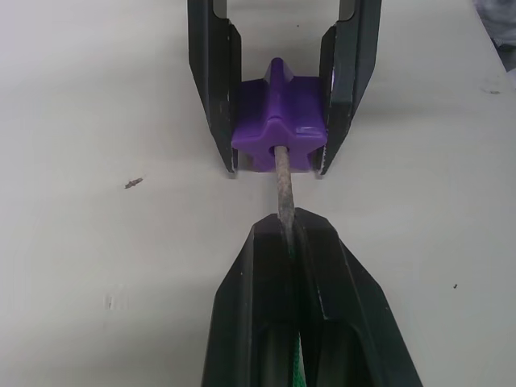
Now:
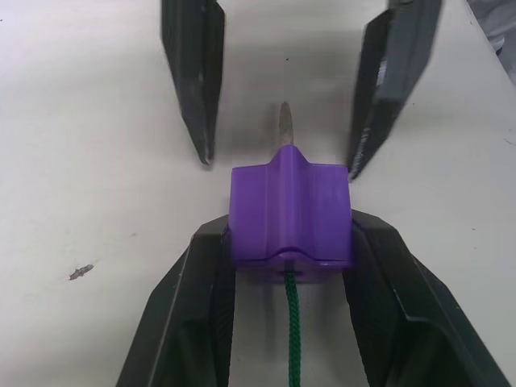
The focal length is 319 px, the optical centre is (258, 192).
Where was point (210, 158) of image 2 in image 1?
moved
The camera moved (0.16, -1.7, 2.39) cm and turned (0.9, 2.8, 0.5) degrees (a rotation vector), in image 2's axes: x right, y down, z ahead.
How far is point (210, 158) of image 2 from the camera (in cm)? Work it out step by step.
In image 1: it moved, so can't triangulate
Estimated depth ≈ 11.1 cm
